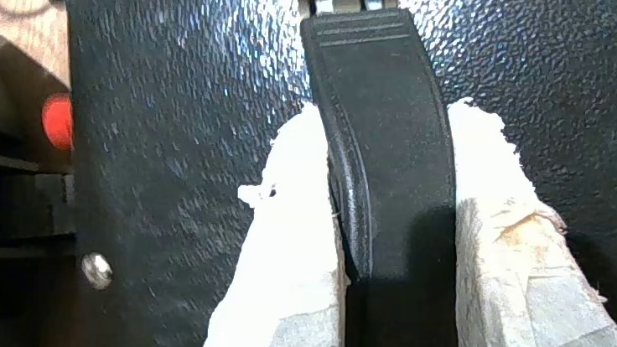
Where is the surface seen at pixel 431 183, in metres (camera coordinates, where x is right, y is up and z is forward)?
(0.023, -0.002, 0.101)

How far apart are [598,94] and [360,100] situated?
71mm

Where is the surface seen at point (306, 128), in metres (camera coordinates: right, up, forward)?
(0.000, 0.009, 0.110)

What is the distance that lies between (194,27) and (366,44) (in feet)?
0.230

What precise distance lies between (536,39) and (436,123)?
0.050 m

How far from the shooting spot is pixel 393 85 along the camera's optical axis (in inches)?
4.21

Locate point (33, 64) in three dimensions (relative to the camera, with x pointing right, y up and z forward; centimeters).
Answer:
(-32.1, 12.8, 65.0)

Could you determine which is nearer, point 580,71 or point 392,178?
point 392,178

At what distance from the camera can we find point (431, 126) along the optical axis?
10.3 centimetres

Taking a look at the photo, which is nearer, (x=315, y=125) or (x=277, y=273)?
(x=277, y=273)

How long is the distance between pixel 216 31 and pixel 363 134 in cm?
7.7

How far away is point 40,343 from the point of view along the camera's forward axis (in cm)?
55.9

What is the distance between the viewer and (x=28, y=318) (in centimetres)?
54.3

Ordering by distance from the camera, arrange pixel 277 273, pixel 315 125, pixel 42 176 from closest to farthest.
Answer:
1. pixel 277 273
2. pixel 315 125
3. pixel 42 176

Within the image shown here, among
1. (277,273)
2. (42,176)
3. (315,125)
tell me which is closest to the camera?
(277,273)

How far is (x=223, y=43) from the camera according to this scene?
162 mm

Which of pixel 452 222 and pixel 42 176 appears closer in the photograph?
pixel 452 222

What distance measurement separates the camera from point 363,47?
11.1cm

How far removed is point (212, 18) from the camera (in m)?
0.161

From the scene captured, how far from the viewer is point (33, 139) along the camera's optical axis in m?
0.626

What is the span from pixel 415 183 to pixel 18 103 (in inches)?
25.30

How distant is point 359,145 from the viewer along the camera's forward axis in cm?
10.4

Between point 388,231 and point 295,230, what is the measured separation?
2.1 cm
